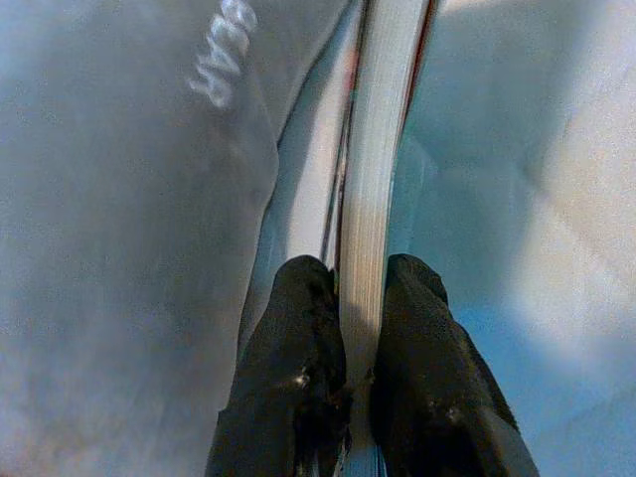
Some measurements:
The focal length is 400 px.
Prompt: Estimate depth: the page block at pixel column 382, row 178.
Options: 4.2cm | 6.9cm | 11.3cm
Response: 6.9cm

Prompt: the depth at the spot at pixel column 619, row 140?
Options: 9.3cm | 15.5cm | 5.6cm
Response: 15.5cm

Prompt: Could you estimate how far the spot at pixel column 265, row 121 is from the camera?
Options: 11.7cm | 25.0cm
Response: 25.0cm

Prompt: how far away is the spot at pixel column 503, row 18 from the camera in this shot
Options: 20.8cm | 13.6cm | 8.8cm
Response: 20.8cm

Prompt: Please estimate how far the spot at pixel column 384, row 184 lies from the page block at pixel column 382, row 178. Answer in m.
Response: 0.001m

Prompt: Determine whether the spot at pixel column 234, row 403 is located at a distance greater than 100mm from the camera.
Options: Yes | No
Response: No

